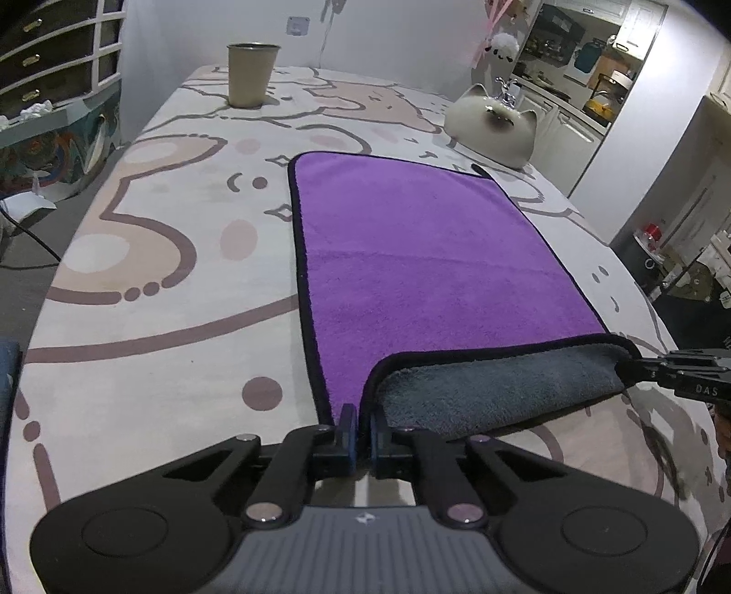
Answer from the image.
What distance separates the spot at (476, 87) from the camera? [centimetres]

47.7 cm from the camera.

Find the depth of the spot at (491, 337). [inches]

About 9.4 in.

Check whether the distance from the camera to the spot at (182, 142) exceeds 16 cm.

yes

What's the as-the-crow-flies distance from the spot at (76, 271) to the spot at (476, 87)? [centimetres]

They're about 65.0 cm apart.

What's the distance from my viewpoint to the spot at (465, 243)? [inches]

Close to 12.1 in.

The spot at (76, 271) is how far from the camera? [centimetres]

It's roughly 18.2 cm from the lens.

